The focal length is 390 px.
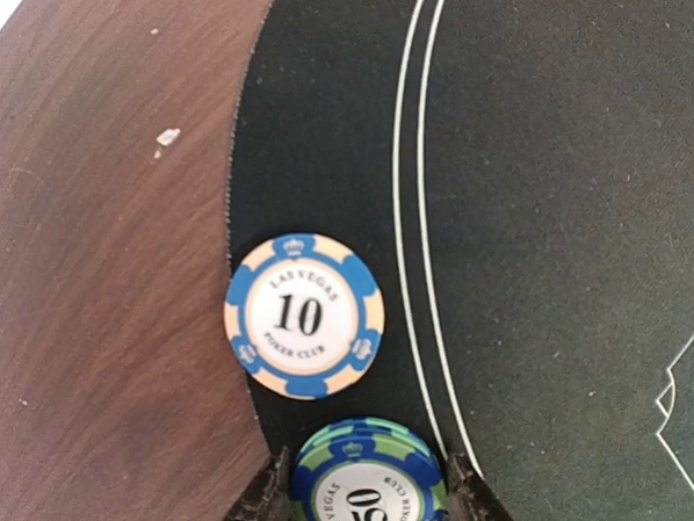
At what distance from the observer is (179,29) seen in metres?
0.12

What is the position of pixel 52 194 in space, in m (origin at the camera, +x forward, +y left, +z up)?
(0.121, 0.114, 0.026)

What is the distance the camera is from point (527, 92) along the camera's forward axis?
93 millimetres

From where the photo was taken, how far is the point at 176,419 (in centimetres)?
10.7

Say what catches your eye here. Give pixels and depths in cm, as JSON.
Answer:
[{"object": "round black mat", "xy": [540, 214], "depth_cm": 9.1}]

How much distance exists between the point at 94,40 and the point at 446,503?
197 millimetres

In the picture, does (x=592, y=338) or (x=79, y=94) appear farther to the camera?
(x=79, y=94)

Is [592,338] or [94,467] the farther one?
[94,467]

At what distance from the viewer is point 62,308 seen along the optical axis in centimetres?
11.7

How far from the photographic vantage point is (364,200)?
98mm

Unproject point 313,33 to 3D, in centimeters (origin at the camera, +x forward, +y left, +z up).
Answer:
(10.3, 1.0, 6.8)

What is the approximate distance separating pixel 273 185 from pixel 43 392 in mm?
126

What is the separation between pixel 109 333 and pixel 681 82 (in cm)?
20.5

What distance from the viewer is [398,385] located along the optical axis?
9.5 centimetres

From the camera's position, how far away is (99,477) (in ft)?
0.37

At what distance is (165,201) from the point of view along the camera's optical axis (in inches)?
4.36

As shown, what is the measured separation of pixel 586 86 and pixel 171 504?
186 millimetres
